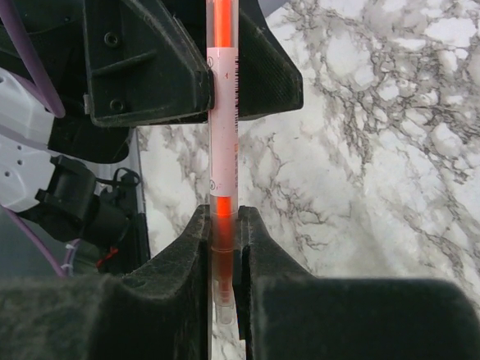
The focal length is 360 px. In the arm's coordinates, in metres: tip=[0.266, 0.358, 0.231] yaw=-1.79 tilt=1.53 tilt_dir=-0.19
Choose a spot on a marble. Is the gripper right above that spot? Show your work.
Marble: at (418, 178)
Where the gripper would land: (360, 321)
Error right in the image ≈ 0.079 m
Error up in the image ≈ 0.117 m
Image right, in the arm's axes = (cos(yaw), sin(yaw)) = (cos(-1.79), sin(-1.79)) = (-0.217, -0.976)
Image up, in the arm's axes = (-sin(yaw), cos(yaw)) = (0.976, -0.217)
Move = error right × image right + error up × image up = 0.079 × (-0.217, -0.976) + 0.117 × (0.976, -0.217) = (0.097, -0.102) m
Target = tip + move = (0.266, 0.358) + (0.097, -0.102) = (0.363, 0.256) m
Distance to move = √(0.097² + (-0.102)²) = 0.141 m
Lined up (within 0.02 m)? 0.141 ≥ 0.02, so no
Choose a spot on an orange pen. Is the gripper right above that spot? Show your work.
Orange pen: at (221, 133)
Where the gripper would land: (360, 321)
Error right in the image ≈ 0.021 m, ignoring height (the point only appears left of the landing spot because of the viewpoint)
Error up in the image ≈ 0.003 m
Image right, in the arm's axes = (cos(yaw), sin(yaw)) = (cos(-1.79), sin(-1.79)) = (-0.217, -0.976)
Image up, in the arm's axes = (-sin(yaw), cos(yaw)) = (0.976, -0.217)
Move = error right × image right + error up × image up = 0.021 × (-0.217, -0.976) + 0.003 × (0.976, -0.217) = (-0.002, -0.021) m
Target = tip + move = (0.266, 0.358) + (-0.002, -0.021) = (0.264, 0.337) m
Distance to move = √((-0.002)² + (-0.021)²) = 0.021 m
Lined up (within 0.02 m)? 0.021 ≥ 0.02, so no
